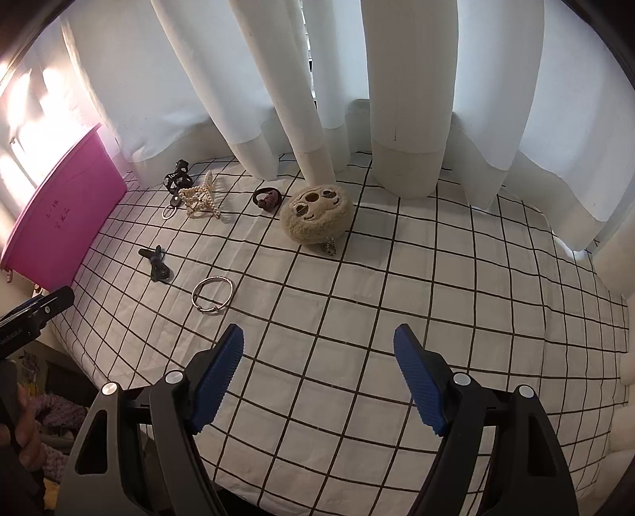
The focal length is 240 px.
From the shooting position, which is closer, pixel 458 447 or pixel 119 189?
pixel 458 447

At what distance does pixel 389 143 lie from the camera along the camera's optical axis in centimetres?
21.8

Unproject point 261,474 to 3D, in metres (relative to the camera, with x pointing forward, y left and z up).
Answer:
(0.150, 0.049, -0.174)

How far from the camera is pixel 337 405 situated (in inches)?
6.97

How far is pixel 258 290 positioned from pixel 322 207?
0.104 m

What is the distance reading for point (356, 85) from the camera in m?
0.245

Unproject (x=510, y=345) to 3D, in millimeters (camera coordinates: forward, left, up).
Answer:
(171, -183, -71)

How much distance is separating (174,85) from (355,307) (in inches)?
16.99

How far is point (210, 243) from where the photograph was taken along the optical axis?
28.0 centimetres

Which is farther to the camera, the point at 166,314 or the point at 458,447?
the point at 166,314

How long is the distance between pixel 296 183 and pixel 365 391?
10.28 inches

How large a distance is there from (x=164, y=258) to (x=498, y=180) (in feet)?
1.392

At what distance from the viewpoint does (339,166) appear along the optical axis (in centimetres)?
30.4

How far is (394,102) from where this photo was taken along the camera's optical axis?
177mm

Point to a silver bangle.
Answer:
(212, 295)

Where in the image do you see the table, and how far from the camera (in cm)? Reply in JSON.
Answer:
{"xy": [396, 317], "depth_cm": 20.7}

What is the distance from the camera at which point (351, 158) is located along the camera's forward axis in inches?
12.74

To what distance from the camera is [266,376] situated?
19.7 cm

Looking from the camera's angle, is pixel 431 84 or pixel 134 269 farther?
pixel 134 269

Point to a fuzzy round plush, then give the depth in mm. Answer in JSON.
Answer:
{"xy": [314, 216], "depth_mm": 227}
